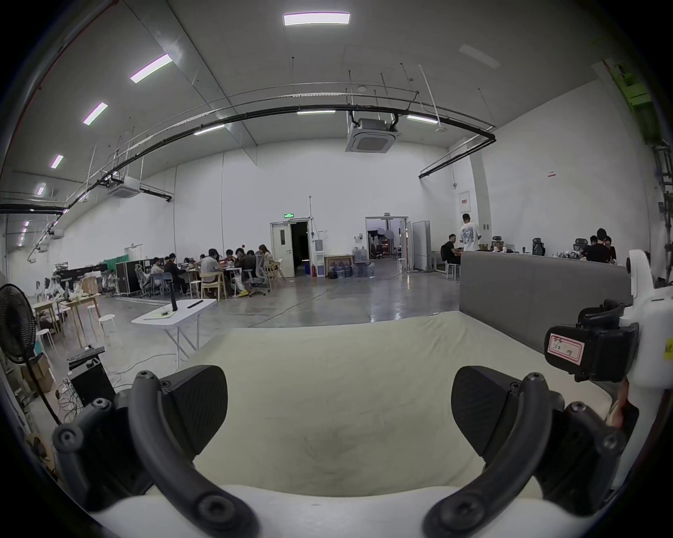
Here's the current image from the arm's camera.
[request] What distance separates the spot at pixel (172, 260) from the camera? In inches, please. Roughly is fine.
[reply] It's about 173 in away.
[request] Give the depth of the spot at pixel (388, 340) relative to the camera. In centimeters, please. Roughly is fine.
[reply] Somewhere near 114 cm.
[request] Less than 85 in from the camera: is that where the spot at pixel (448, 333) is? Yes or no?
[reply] yes
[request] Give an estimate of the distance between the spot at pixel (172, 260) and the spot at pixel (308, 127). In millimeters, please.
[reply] They're about 5994 mm apart.
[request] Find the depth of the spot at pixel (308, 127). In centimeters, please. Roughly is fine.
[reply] The camera is 564 cm from the spot at pixel (308, 127).
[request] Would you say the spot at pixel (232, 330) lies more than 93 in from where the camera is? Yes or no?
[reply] no
